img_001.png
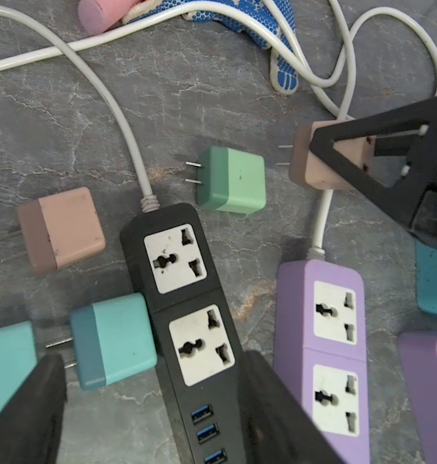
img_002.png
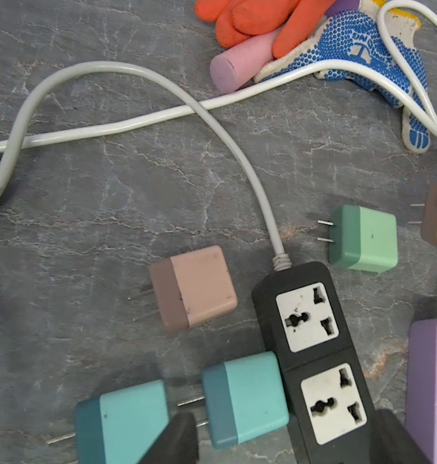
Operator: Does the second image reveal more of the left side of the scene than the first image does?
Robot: Yes
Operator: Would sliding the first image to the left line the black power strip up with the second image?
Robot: No
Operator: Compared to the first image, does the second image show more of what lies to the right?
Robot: No
